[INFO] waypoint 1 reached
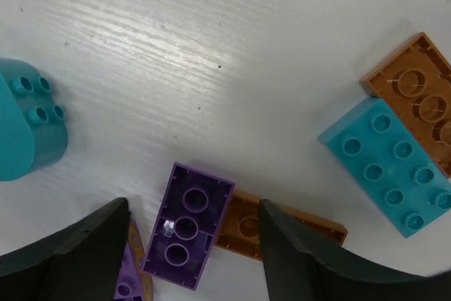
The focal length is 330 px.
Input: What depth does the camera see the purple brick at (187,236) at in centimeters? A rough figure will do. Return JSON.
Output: {"estimate_cm": 17}
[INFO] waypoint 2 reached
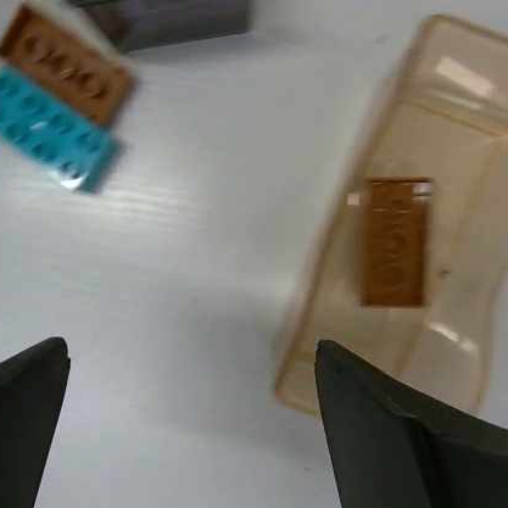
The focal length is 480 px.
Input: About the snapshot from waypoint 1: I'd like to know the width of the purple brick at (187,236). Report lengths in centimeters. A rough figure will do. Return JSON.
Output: {"estimate_cm": 3}
